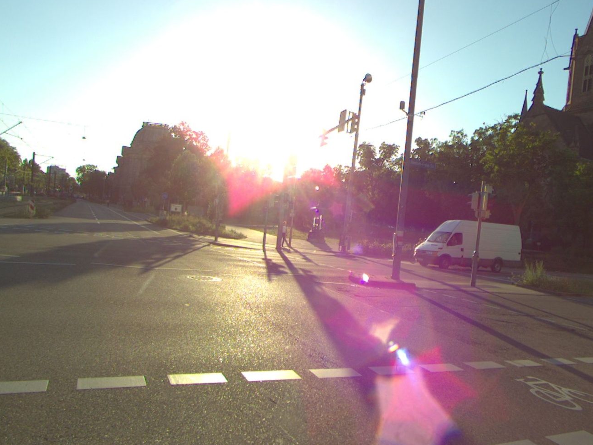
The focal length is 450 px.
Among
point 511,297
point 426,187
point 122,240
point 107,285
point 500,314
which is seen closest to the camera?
point 107,285

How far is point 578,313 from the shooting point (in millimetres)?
11460

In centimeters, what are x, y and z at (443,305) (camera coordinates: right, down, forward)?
(338, 183, 1007)

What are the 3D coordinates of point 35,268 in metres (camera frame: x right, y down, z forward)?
(-5.14, 0.89, 9.28)

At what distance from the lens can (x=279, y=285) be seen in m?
10.6

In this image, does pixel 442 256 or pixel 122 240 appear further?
pixel 442 256

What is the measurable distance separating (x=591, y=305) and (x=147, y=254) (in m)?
14.1

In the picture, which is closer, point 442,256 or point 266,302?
point 266,302

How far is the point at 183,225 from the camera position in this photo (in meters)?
37.4

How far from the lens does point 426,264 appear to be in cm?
2538

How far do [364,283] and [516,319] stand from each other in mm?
4405

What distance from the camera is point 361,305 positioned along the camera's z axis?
8.97m

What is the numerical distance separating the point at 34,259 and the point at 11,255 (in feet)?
2.32

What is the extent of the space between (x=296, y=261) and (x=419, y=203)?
50.8m

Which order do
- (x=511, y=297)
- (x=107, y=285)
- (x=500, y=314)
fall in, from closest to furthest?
(x=107, y=285) < (x=500, y=314) < (x=511, y=297)

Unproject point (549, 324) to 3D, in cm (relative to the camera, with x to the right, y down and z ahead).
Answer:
(532, 206, 903)

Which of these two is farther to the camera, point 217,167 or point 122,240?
point 217,167

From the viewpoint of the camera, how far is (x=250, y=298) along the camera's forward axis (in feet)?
27.8

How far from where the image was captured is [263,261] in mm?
16449

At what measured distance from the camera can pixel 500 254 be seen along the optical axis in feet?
83.2

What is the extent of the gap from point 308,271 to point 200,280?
4928mm

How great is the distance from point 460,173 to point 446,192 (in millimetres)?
2757

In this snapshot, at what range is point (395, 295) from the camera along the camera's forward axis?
1091cm
